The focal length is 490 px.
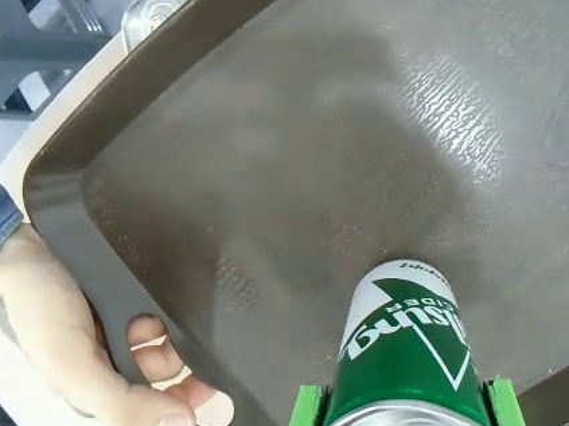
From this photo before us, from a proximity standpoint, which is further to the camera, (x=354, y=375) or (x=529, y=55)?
(x=529, y=55)

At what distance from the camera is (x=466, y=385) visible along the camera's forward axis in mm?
117

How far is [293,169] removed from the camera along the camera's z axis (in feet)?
0.79

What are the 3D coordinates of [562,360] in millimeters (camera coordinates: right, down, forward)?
(162, 84, 242)

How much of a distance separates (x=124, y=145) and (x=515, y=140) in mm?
201

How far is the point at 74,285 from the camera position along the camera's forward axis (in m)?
0.23

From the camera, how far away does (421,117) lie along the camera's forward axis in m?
0.22

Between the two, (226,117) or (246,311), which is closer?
(226,117)

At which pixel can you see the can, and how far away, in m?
[401,366], 0.121 m

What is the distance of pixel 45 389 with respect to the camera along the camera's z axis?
0.51m

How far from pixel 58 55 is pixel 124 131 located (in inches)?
39.05

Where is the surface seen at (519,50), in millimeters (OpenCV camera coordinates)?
(110, -81, 206)

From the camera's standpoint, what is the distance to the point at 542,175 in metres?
0.22

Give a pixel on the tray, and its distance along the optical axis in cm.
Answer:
(467, 96), 21.7 cm

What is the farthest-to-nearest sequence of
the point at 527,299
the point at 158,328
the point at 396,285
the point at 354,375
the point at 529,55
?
the point at 158,328, the point at 527,299, the point at 529,55, the point at 396,285, the point at 354,375

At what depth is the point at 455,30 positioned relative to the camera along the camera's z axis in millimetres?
210

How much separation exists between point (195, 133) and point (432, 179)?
120 millimetres

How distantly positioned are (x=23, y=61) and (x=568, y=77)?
3.530ft

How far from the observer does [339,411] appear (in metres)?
0.11
